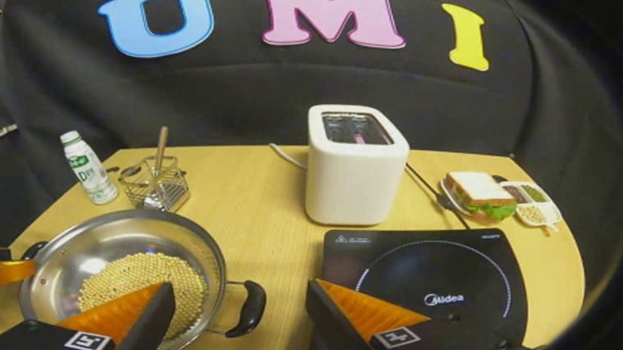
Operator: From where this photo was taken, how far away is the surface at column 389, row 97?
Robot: around 61.8 cm
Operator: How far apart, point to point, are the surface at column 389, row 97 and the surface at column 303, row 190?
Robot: around 40.1 cm
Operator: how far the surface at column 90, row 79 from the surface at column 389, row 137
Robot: around 79.3 cm
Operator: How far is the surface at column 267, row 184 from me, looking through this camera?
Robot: around 45.9 cm
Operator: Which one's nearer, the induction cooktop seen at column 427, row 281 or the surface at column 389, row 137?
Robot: the induction cooktop seen at column 427, row 281
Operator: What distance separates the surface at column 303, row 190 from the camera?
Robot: around 44.7 cm
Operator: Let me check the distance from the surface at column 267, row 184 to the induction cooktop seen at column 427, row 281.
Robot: around 33.7 cm
